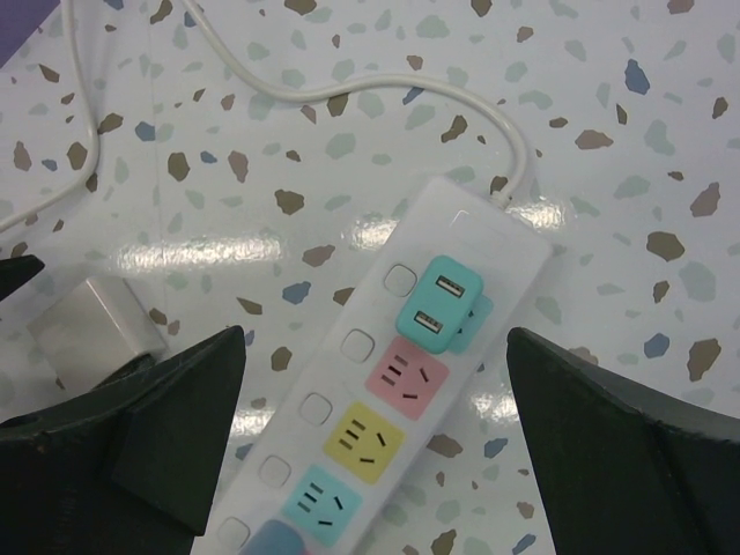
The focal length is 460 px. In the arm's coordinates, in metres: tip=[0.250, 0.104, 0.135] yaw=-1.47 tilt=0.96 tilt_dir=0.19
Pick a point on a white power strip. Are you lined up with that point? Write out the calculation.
White power strip: at (374, 393)
Where the gripper would land if it went straight down: (398, 332)
Offset right in the image ≈ -0.013 m
Offset up in the image ≈ -0.033 m
Image right, in the arm's axes = (cos(yaw), sin(yaw)) = (cos(-1.47), sin(-1.47)) = (0.101, -0.995)
Image up, in the arm's axes = (-sin(yaw), cos(yaw)) = (0.995, 0.101)
Move = offset right × image right + offset up × image up = -0.013 × (0.101, -0.995) + (-0.033) × (0.995, 0.101) = (-0.034, 0.010) m
New position = tip + move = (0.250, 0.104) + (-0.034, 0.010) = (0.216, 0.114) m
Distance to move = √((-0.034)² + 0.010²) = 0.035 m
Lined up (within 0.02 m)? 0.035 ≥ 0.02, so no
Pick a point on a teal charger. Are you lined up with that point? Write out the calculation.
Teal charger: at (441, 303)
Where the gripper would land if it went straight down: (398, 332)
Offset right in the image ≈ 0.022 m
Offset up in the image ≈ 0.013 m
Image right, in the arm's axes = (cos(yaw), sin(yaw)) = (cos(-1.47), sin(-1.47)) = (0.101, -0.995)
Image up, in the arm's axes = (-sin(yaw), cos(yaw)) = (0.995, 0.101)
Move = offset right × image right + offset up × image up = 0.022 × (0.101, -0.995) + 0.013 × (0.995, 0.101) = (0.015, -0.021) m
New position = tip + move = (0.250, 0.104) + (0.015, -0.021) = (0.265, 0.083) m
Distance to move = √(0.015² + (-0.021)²) = 0.026 m
Lined up (within 0.02 m)? 0.026 ≥ 0.02, so no
